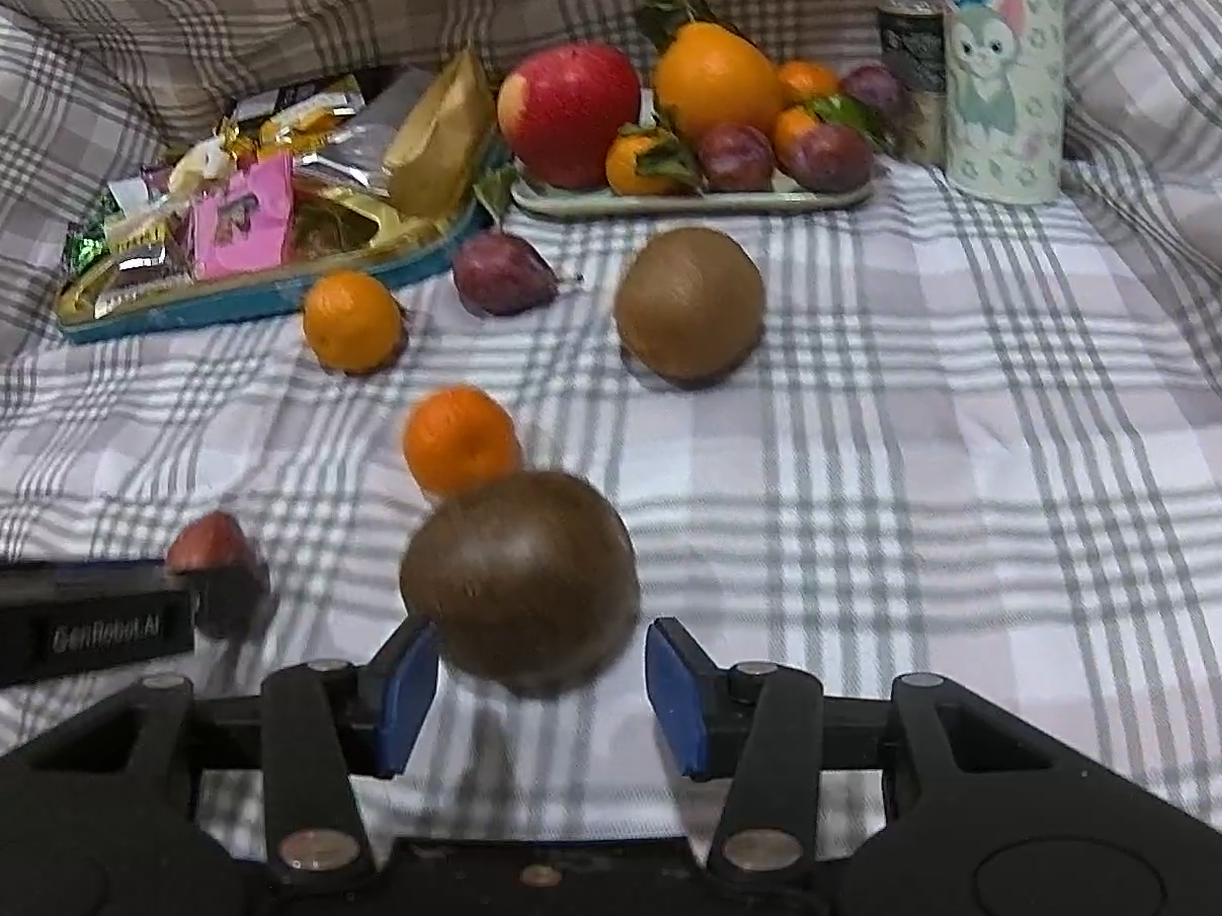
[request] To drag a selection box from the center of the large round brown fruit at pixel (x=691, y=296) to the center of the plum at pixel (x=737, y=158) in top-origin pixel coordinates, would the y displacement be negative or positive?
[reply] negative
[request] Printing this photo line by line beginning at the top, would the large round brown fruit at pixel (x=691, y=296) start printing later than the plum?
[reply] yes
